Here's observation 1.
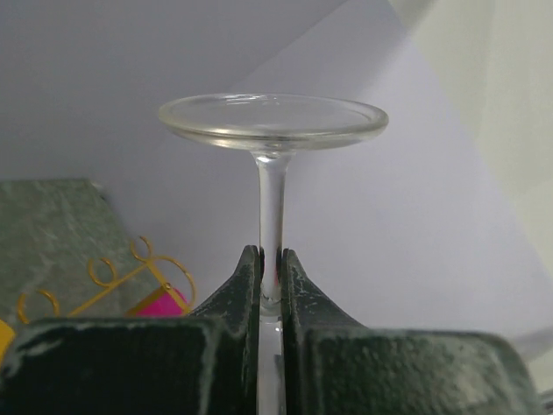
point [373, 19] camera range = 79 cm
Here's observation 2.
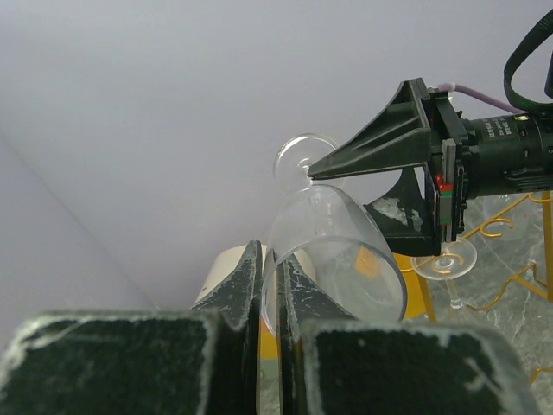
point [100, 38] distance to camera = 56 cm
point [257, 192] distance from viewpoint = 76 cm
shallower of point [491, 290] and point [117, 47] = Point [117, 47]
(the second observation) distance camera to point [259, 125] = 69 cm
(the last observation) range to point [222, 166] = 71 cm
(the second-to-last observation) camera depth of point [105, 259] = 82 cm
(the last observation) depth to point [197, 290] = 83 cm
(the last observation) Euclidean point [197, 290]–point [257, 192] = 29 cm
